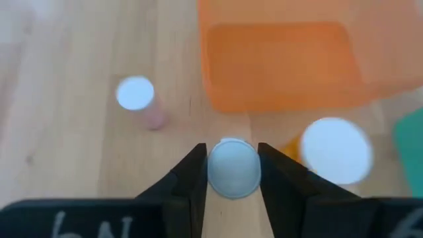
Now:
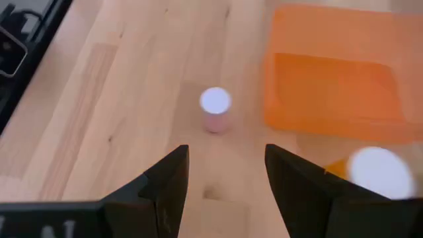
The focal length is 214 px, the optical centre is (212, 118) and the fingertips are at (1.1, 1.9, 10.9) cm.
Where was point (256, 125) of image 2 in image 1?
[203, 113]
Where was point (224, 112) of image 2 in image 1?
[150, 106]
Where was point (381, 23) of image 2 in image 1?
out of view
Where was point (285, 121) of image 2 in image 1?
[231, 103]
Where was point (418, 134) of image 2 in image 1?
[377, 93]
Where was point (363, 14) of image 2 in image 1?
out of view
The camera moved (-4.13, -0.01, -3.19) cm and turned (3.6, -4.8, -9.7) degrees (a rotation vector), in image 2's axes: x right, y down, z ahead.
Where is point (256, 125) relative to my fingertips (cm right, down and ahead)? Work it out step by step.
Same point in image 1: (203, 113)
Lens distortion: small
Without the rotation = (203, 113) rotated by (-3.6, 4.8, 9.7) degrees = (221, 126)
Disparity in x = 221 - 256 = -35 px
Pixels from centre = 221 - 212 = 9 px
Depth = (focal length · move right - pixels from centre · move ahead) / disparity = (214 · (-4.13) - 9 · (-3.19)) / (-35) = (-883.82 - (-28.71)) / (-35) = -855.11 / (-35) = 24.4 cm
Right of the camera = (x - centre x) · depth / focal length = (256 - 212) · 24.4 / 214 = 5.0 cm
Down from the camera = (y - centre y) · depth / focal length = (125 - 118) · 24.4 / 214 = 0.8 cm
Offset = (right, down, depth) - fingertips = (5.0, 0.8, 24.4) - (1.1, 1.9, 10.9) = (3.9, -1.1, 13.5) cm
Would the fingertips close on that exact spot? no
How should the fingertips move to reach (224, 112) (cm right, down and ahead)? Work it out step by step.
Same point in image 1: (150, 106)
Lens distortion: small
Without the rotation = (150, 106) rotated by (-3.6, 4.8, 9.7) degrees = (171, 111)
Disparity in x = 171 - 224 = -53 px
Pixels from centre = 171 - 212 = -41 px
Depth = (focal length · move right - pixels from centre · move ahead) / disparity = (214 · (-4.13) - (-41) · (-3.19)) / (-53) = (-883.82 - 130.79) / (-53) = -1014.61 / (-53) = 19.1 cm
Right of the camera = (x - centre x) · depth / focal length = (224 - 212) · 19.1 / 214 = 1.1 cm
Down from the camera = (y - centre y) · depth / focal length = (112 - 118) · 19.1 / 214 = -0.5 cm
Offset = (right, down, depth) - fingertips = (1.1, -0.5, 19.1) - (1.1, 1.9, 10.9) = (0.0, -2.4, 8.2) cm
Would the fingertips close on that exact spot? no
